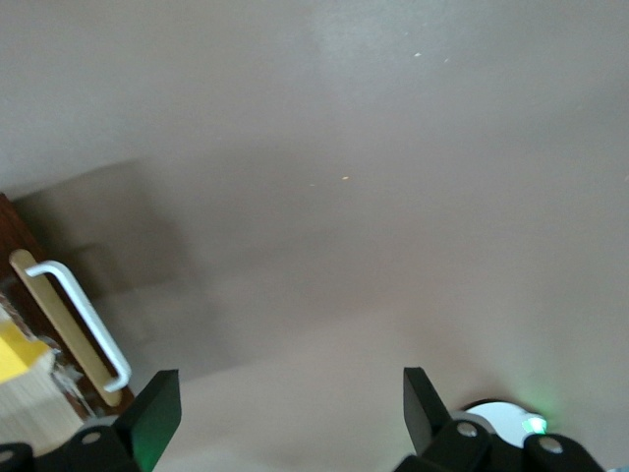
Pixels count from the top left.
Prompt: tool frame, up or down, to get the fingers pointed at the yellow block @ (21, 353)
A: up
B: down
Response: B

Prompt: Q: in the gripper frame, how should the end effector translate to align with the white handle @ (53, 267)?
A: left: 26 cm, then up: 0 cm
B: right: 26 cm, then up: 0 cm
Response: A

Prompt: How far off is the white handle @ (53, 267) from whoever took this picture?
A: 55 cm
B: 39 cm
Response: B

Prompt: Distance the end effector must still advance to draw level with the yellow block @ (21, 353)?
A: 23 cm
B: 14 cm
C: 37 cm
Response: A

